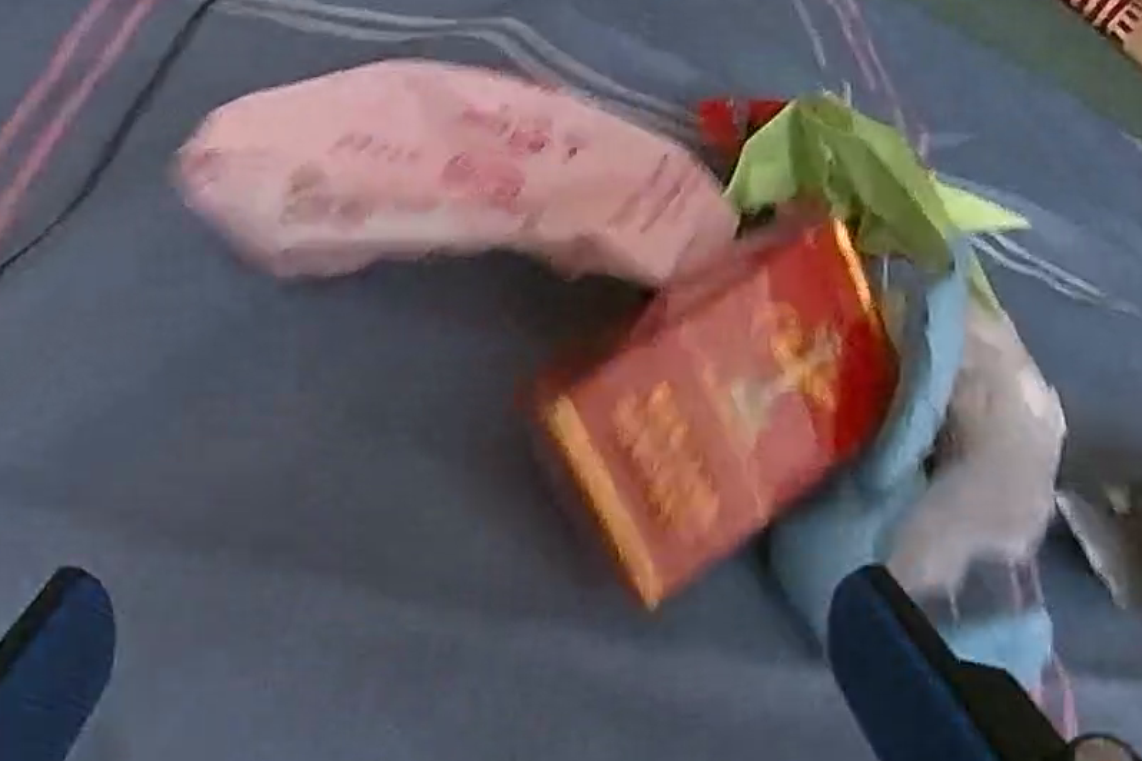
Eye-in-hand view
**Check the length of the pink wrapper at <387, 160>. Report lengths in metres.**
0.137 metres

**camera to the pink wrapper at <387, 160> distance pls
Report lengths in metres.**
0.219 metres

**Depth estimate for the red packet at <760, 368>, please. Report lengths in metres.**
0.186 metres

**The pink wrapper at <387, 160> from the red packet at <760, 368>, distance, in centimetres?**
10.4 centimetres

